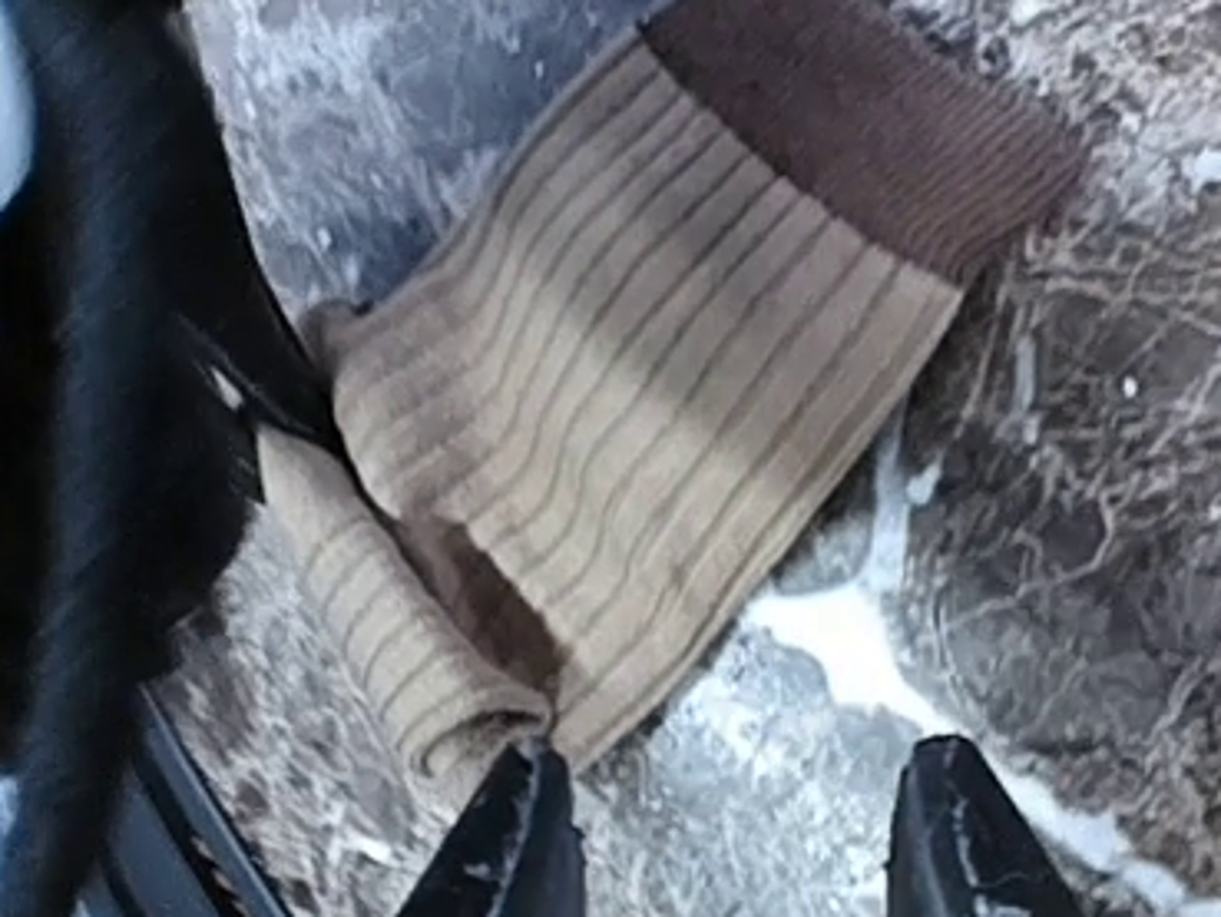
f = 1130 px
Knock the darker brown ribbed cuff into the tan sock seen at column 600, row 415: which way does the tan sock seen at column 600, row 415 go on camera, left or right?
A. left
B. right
A
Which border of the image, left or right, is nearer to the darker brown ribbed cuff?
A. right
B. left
A
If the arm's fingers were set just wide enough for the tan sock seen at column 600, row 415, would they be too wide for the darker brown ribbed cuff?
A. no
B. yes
B
